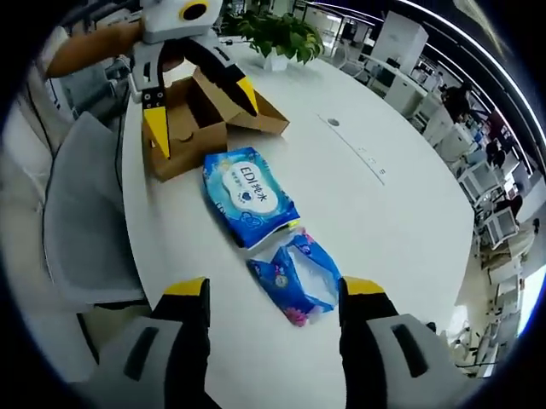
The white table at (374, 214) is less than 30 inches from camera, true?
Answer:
yes
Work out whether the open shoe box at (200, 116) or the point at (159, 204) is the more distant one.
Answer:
Probably the open shoe box at (200, 116).
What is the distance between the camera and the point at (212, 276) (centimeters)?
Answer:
The camera is 25.0 centimeters from the point at (212, 276).
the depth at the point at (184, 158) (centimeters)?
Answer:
The depth is 30.3 centimeters.
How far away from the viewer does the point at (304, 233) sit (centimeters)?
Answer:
Around 26.6 centimeters.
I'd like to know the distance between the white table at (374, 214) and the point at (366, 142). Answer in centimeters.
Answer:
Just about 25.1 centimeters.
